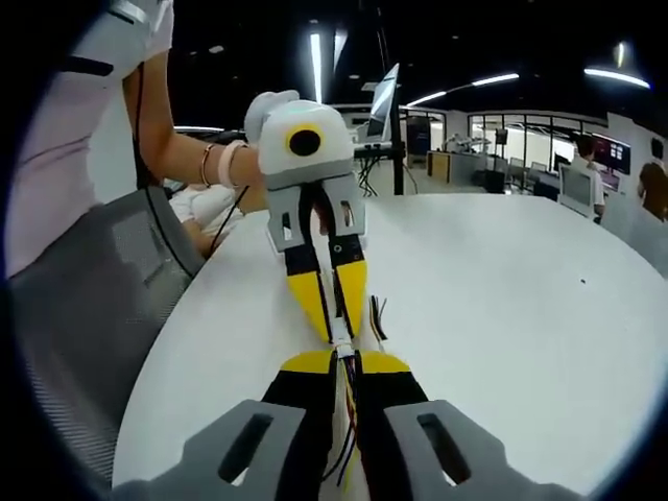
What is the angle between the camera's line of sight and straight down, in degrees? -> 63
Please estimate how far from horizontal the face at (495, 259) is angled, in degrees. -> 0
